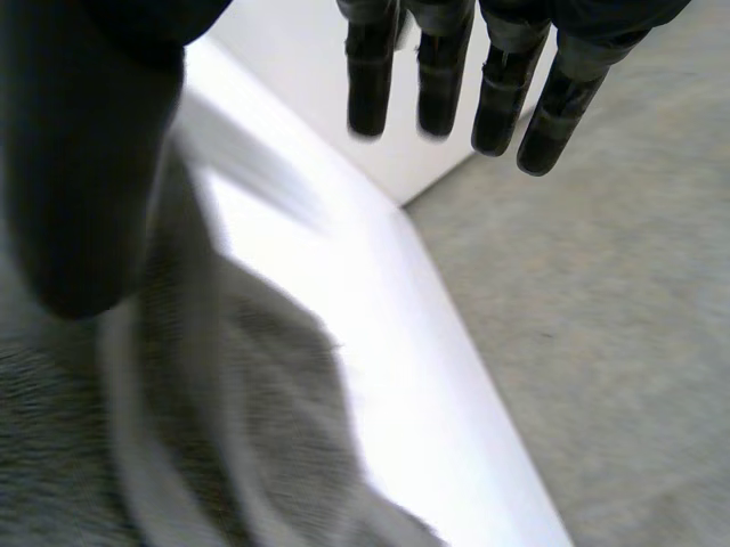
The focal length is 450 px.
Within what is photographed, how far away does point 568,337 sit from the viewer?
23.89 inches

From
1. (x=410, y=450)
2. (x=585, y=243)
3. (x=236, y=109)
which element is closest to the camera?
(x=410, y=450)

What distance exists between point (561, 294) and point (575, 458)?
0.710 ft

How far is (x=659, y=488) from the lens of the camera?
0.490 meters

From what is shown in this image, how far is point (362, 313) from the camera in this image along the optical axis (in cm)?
42.1

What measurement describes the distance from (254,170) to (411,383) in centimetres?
24.6

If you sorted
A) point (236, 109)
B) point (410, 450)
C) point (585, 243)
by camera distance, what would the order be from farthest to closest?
point (585, 243)
point (236, 109)
point (410, 450)

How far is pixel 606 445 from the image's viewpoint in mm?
534

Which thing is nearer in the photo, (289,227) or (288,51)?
(289,227)

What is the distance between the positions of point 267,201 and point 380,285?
170 millimetres

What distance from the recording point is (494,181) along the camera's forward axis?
777mm

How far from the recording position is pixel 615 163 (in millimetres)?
660

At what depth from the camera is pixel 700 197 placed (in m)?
0.574

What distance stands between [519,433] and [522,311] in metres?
0.171

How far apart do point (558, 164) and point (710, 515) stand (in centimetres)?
49.5

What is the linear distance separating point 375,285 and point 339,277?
0.077 meters

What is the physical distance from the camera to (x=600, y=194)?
0.656 metres

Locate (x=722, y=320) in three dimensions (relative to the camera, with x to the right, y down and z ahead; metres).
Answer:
(0.417, 0.059, 0.513)

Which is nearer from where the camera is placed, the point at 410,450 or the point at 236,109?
the point at 410,450

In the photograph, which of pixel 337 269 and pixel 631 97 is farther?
pixel 631 97

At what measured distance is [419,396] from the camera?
0.416 meters

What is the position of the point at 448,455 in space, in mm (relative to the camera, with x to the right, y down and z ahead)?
(77, 163, 394)

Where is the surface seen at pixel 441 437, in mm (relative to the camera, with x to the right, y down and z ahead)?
(73, 151, 405)
